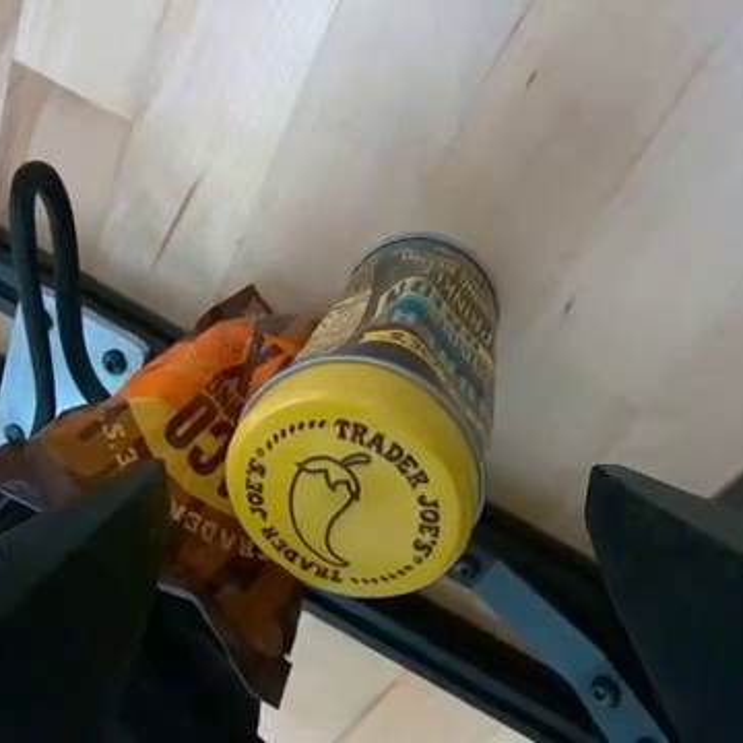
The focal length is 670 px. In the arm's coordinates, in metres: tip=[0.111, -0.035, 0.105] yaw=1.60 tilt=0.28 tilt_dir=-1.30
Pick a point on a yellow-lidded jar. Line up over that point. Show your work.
Yellow-lidded jar: at (364, 479)
Where the gripper would land: (376, 455)
Offset right in the image ≈ -0.002 m
Offset up in the image ≈ -0.006 m
Image right, in the arm's axes = (cos(yaw), sin(yaw)) = (cos(1.60), sin(1.60)) = (-0.029, 1.000)
Image up, in the arm's axes = (-sin(yaw), cos(yaw)) = (-1.000, -0.029)
Move = offset right · image right + offset up · image up = -0.002 · (-0.029, 1.000) + (-0.006) · (-1.000, -0.029) = (0.006, -0.002) m
Goal = tip + move = (0.111, -0.035) + (0.006, -0.002) = (0.117, -0.037) m
Distance to move = √(0.006² + (-0.002)²) = 0.006 m
Lined up already (within 0.02 m)? 0.006 < 0.02, so yes
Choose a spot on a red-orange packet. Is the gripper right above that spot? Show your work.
Red-orange packet: at (186, 422)
Where the gripper would land: (376, 455)
Offset right in the image ≈ -0.051 m
Offset up in the image ≈ -0.015 m (measured parallel to the ground, though from here the point appears above the landing spot)
Image right, in the arm's axes = (cos(yaw), sin(yaw)) = (cos(1.60), sin(1.60)) = (-0.029, 1.000)
Image up, in the arm's axes = (-sin(yaw), cos(yaw)) = (-1.000, -0.029)
Move = offset right · image right + offset up · image up = -0.051 · (-0.029, 1.000) + (-0.015) · (-1.000, -0.029) = (0.016, -0.051) m
Goal = tip + move = (0.111, -0.035) + (0.016, -0.051) = (0.127, -0.086) m
Distance to move = √(0.016² + (-0.051)²) = 0.053 m
Lined up (within 0.02 m)? 0.053 ≥ 0.02, so no
